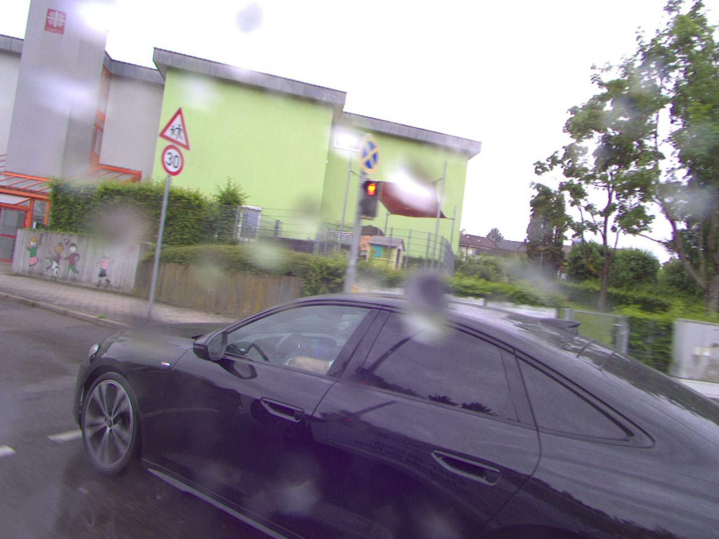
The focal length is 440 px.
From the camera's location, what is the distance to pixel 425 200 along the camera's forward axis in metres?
16.9

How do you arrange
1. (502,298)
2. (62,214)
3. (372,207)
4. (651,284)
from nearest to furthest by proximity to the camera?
(372,207) → (502,298) → (62,214) → (651,284)

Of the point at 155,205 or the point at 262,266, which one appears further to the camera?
the point at 155,205

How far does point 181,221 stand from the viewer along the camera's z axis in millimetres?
13600

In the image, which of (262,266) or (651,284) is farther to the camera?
(651,284)

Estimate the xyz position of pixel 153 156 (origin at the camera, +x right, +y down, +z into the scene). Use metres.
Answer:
(-11.63, -6.12, 25.97)

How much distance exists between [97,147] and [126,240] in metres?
15.3

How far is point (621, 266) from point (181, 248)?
26.7 m

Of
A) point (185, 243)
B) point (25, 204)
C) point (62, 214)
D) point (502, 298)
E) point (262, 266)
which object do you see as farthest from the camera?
point (25, 204)

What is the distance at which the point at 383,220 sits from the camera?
1099 inches

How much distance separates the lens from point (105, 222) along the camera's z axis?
14572 mm

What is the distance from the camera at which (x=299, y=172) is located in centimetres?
2460

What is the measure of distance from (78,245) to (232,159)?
1153 centimetres

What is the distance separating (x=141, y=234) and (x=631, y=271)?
29127 millimetres

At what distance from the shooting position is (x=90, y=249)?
13.6 m

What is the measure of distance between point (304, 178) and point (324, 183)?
1083 millimetres

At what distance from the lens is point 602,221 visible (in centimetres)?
2071

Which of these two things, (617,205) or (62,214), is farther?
(617,205)

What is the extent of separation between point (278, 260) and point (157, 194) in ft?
17.9

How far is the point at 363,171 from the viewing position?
722cm

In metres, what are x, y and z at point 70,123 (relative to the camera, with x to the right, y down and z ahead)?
(-13.28, -6.45, 21.47)

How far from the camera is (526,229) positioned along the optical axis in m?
35.6

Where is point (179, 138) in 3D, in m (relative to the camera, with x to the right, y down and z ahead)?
(-3.55, -2.50, 9.07)
